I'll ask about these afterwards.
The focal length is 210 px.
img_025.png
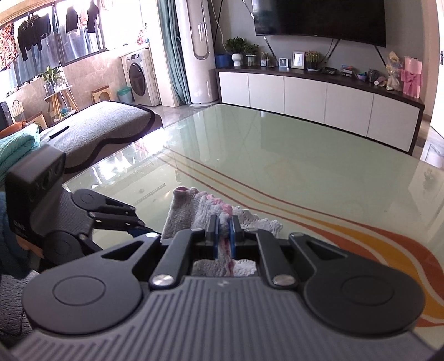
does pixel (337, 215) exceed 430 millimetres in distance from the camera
No.
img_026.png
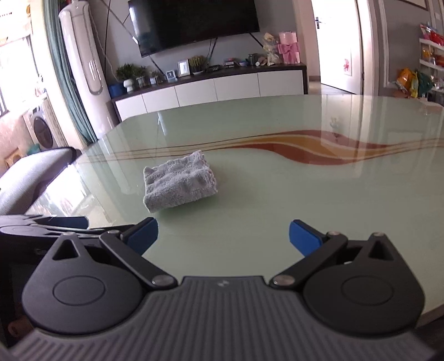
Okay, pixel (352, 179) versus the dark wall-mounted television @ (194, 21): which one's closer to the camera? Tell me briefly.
Closer: pixel (352, 179)
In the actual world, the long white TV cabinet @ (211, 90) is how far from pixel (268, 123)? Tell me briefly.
Somewhere around 1443 millimetres.
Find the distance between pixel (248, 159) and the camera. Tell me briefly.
Roughly 365 millimetres.
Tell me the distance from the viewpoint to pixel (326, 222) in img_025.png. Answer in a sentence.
I'd estimate 266 millimetres.
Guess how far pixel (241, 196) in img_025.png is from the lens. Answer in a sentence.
It's roughly 334 millimetres from the lens.
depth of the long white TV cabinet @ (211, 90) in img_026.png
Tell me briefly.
Roughly 1750 millimetres.
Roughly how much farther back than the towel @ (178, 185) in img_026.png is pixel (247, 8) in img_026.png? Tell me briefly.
by 1117 millimetres
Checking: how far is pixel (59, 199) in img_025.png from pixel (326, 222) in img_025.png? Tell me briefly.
roughly 351 millimetres
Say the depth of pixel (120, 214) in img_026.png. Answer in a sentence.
It's 304 millimetres away.
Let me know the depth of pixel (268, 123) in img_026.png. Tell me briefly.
Approximately 475 millimetres.
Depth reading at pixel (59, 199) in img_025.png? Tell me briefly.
Depth: 180 millimetres.
